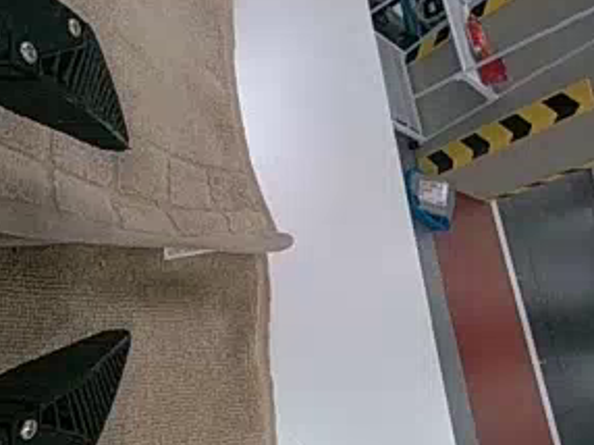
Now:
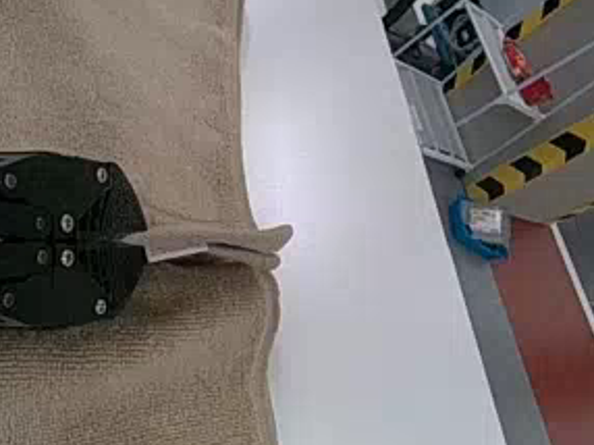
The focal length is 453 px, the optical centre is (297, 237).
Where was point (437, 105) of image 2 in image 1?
[398, 74]
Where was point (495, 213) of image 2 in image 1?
[442, 186]
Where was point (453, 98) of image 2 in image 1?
[414, 70]
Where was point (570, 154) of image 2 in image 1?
[515, 136]
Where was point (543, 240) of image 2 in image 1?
[482, 216]
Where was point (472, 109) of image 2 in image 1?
[431, 82]
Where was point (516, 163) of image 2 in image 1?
[466, 140]
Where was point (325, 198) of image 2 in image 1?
[301, 144]
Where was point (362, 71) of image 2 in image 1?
[342, 25]
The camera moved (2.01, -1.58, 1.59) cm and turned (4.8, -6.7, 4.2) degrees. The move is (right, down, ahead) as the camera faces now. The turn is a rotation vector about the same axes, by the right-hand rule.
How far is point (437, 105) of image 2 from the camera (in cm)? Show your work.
Same point in image 1: (398, 74)
Lens distortion: small
Corrected for the turn = (398, 74) rotated by (-4.8, 6.7, -4.2) degrees = (441, 102)
Shift in x = 441 − 437 = 4 px, too small to triangulate
Estimated depth ≈ 229.4 cm
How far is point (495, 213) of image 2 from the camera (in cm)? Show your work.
Same point in image 1: (442, 186)
Lens distortion: small
Corrected for the turn = (442, 186) rotated by (-4.8, 6.7, -4.2) degrees = (499, 210)
Shift in x = 499 − 495 = 4 px, too small to triangulate
Estimated depth ≈ 201.5 cm
